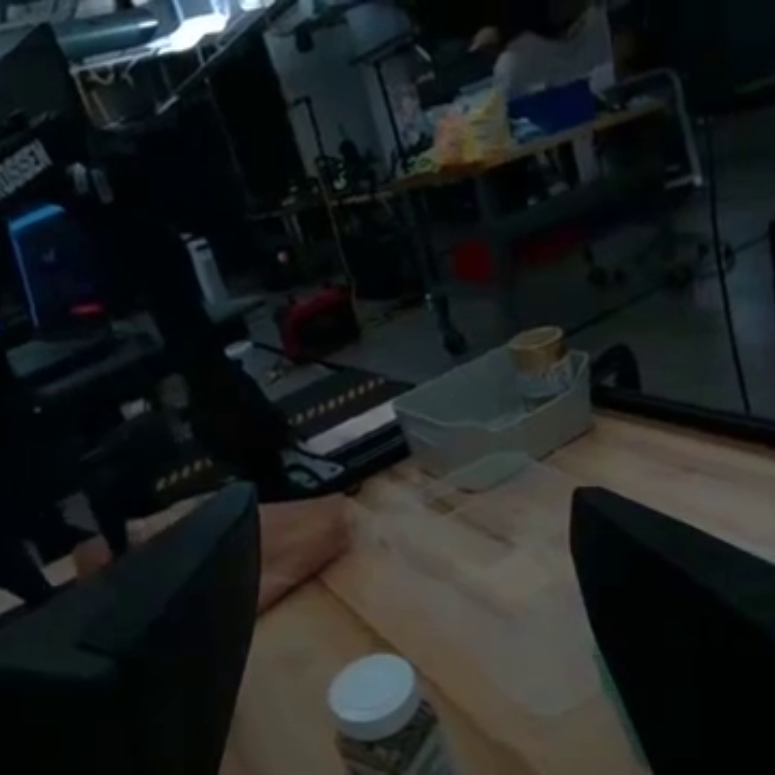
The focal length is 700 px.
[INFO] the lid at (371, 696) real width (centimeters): 4.3
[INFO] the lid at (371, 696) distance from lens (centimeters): 34.6
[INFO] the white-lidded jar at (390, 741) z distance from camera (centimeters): 33.7
